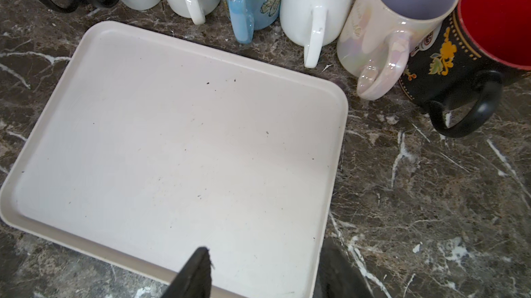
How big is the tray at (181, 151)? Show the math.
Real size: about 38.1 cm
Edges: (43, 111), (328, 211)
Apparent size = sqrt((328 - 43)^2 + (211 - 111)^2) = 302 px
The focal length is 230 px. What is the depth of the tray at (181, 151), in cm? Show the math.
Depth = focal length * real size / apparent size = 230 * 38.1 / 302 = 29.0 cm
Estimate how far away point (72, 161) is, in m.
0.289
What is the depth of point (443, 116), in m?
0.277
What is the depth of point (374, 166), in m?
0.289
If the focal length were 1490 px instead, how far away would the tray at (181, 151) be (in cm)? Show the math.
Depth = focal length * real size / apparent size = 1490 * 38.1 / 302 = 188.0 cm
